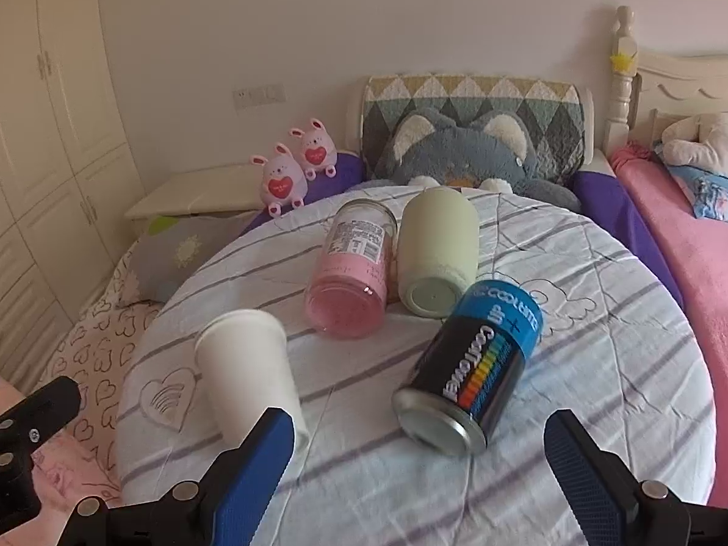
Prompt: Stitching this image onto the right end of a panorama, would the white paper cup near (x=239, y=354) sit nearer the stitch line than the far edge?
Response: yes

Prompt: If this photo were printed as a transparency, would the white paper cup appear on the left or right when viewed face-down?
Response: right

